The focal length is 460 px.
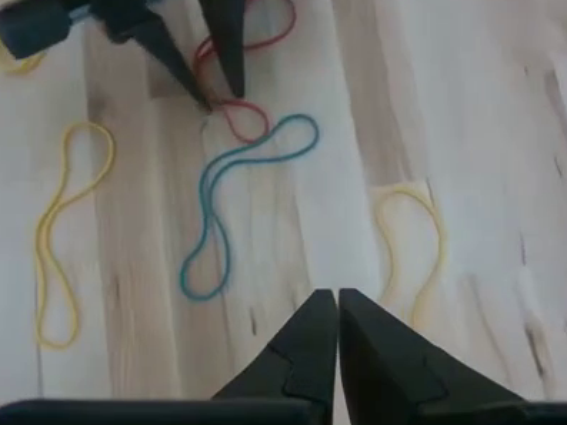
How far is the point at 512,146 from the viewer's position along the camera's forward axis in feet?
0.939

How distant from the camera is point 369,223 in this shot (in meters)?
0.287

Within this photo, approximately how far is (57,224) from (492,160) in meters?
0.282

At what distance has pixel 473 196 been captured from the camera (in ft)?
0.929

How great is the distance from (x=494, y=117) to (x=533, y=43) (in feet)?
0.185

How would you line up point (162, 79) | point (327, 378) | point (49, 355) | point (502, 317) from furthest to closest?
point (162, 79) > point (49, 355) > point (502, 317) > point (327, 378)

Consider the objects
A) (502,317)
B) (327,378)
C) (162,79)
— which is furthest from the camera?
(162,79)

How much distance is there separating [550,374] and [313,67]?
9.35 inches

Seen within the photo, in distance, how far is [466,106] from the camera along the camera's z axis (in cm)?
29.4

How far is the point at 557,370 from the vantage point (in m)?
0.261

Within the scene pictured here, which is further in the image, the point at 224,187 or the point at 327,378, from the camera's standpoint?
the point at 224,187

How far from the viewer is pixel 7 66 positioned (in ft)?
1.086

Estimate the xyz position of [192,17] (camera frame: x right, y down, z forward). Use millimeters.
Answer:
(-63, -134, 324)

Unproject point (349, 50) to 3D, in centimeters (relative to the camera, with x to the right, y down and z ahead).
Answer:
(4.3, -10.7, 30.8)

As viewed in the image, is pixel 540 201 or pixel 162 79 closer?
pixel 540 201

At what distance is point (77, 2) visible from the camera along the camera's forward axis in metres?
0.239

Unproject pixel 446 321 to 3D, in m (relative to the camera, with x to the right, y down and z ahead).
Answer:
(0.097, 0.065, 0.272)

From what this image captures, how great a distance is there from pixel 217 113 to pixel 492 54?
7.16 inches

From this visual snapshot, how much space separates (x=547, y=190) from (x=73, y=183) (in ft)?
0.994

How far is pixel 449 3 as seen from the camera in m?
0.307

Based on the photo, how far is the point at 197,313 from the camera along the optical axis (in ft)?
0.942

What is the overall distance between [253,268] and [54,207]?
14.0cm
